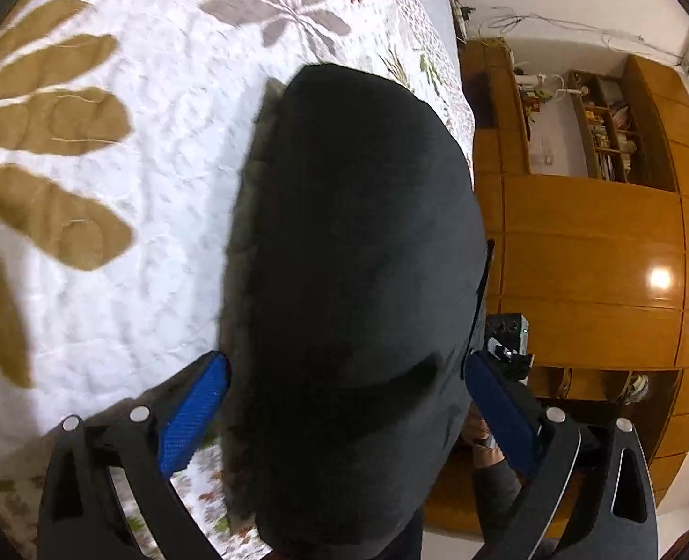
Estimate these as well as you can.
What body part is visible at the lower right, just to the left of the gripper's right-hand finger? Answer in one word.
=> Hand
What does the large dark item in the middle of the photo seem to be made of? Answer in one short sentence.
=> It seems to be made of fabric.
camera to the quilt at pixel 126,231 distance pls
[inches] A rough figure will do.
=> Depth: 3 inches.
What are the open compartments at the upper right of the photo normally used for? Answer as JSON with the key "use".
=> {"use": "storing things"}
